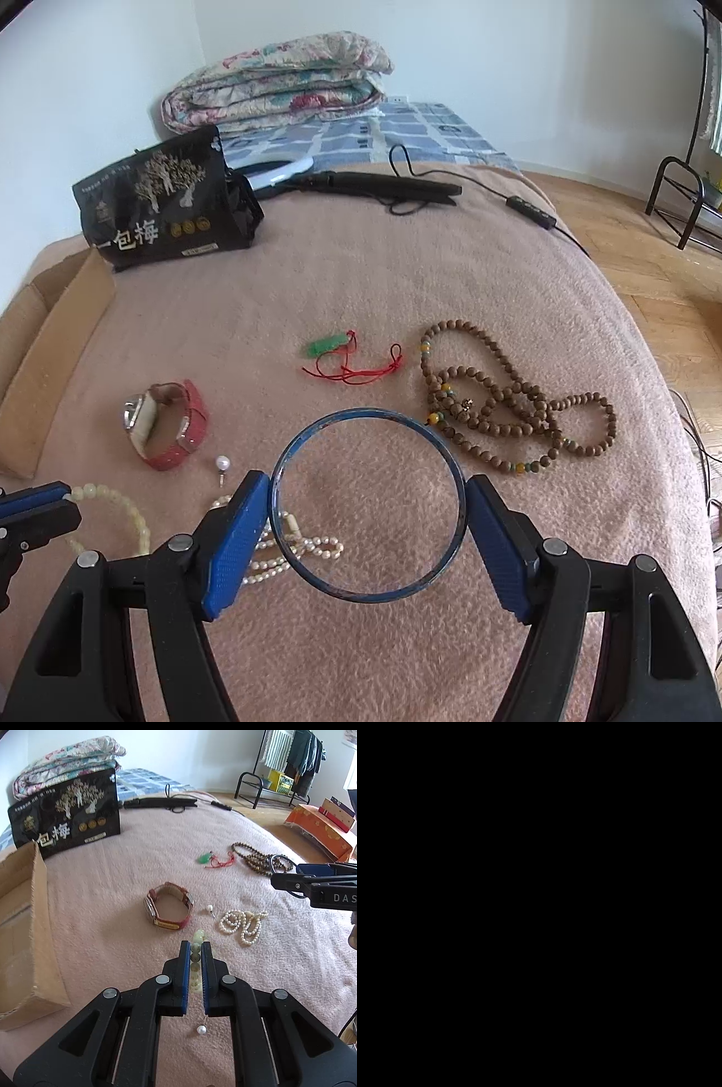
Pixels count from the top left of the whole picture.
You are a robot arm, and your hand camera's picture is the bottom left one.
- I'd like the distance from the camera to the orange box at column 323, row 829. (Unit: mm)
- 951 mm.
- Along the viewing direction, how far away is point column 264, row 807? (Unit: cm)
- 157.3 cm.
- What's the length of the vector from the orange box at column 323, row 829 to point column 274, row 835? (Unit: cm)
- 51.8 cm.
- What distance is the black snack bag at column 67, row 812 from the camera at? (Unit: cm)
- 23.1 cm.
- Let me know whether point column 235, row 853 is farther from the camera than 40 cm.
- Nope.
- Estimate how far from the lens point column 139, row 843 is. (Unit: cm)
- 29.7 cm.
